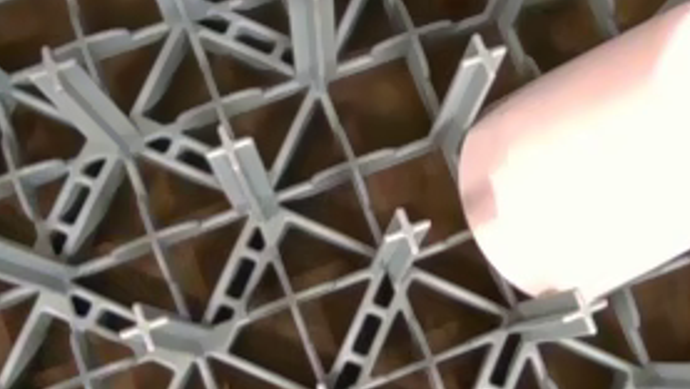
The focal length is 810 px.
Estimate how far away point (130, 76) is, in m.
0.30
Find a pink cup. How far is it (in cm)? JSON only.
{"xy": [636, 143], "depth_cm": 20.9}
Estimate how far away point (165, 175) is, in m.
0.30
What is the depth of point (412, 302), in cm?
29.4
